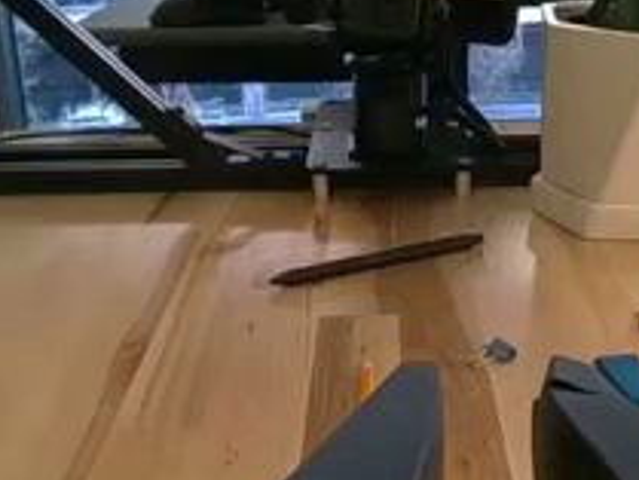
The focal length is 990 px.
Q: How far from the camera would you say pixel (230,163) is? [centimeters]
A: 77.2 cm.
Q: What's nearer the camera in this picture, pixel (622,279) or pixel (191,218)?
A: Pixel (622,279).
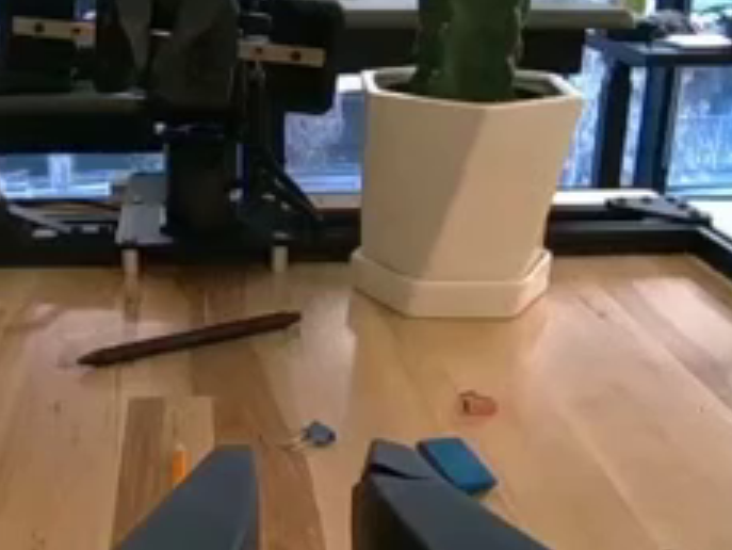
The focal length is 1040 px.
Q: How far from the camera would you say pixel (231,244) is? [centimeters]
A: 76.1 cm.
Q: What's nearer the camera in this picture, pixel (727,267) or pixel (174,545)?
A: Pixel (174,545).
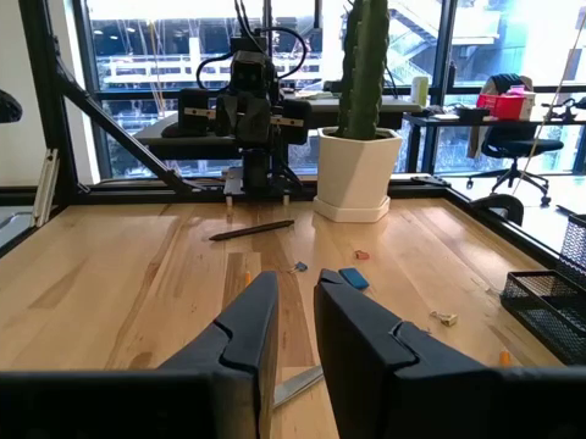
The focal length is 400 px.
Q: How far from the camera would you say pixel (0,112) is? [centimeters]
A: 107.2 cm.
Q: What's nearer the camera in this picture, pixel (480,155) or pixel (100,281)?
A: Pixel (100,281).
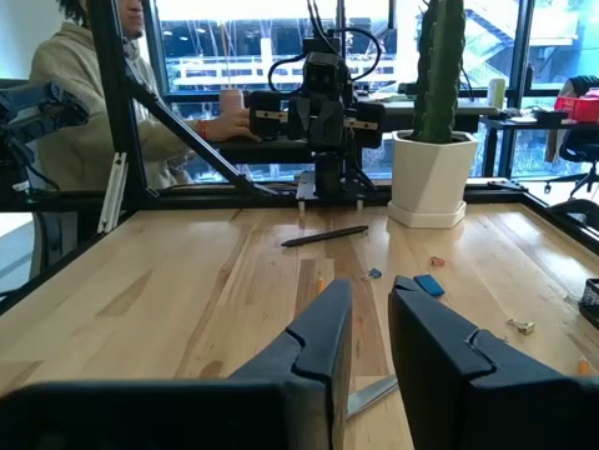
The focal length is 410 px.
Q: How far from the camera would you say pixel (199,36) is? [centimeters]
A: 327.3 cm.
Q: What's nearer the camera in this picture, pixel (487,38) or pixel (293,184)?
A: Pixel (293,184).
